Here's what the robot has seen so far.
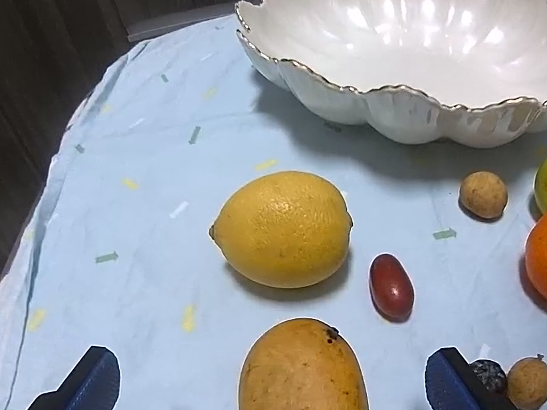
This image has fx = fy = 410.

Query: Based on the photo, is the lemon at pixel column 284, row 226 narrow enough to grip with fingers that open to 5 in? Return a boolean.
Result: True
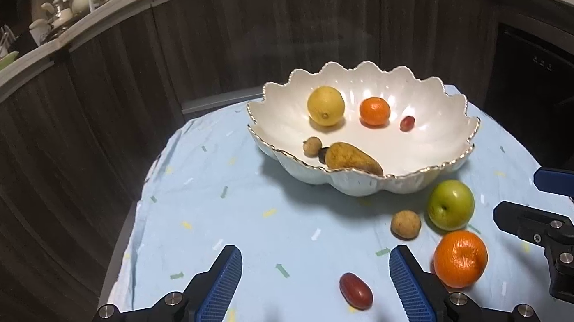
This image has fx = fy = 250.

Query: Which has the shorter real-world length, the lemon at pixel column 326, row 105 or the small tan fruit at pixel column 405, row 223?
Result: The small tan fruit.
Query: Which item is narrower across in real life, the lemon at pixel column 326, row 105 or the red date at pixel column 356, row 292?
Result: The red date.
